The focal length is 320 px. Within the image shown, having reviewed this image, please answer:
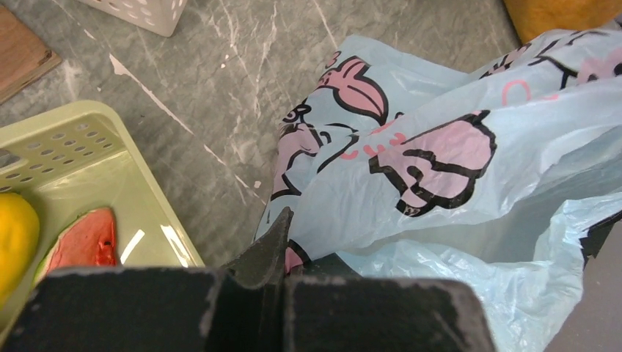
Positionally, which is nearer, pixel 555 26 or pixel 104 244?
pixel 104 244

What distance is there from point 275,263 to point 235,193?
0.23 meters

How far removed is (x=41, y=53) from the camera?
25.6 cm

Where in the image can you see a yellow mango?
[15,235]

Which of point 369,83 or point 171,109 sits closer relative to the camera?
point 171,109

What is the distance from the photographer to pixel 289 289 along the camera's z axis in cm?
3.5

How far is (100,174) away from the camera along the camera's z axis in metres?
0.27

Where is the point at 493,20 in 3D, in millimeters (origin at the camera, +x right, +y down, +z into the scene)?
(248, -214, 424)

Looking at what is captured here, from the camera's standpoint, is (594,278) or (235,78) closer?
(235,78)

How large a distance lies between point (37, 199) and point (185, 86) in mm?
152

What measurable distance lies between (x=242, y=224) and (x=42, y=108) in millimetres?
194

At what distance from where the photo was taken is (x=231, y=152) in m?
0.30

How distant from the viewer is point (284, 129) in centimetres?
31.6

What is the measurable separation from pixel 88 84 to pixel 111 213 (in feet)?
0.38

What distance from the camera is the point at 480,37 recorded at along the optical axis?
41.3 cm

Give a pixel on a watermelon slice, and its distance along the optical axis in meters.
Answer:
(83, 237), 0.240 meters

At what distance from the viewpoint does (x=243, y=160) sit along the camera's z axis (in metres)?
0.31

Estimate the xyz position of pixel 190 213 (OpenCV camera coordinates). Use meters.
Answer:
(-0.108, 0.032, 0.286)

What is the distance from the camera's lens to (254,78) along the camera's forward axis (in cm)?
31.9
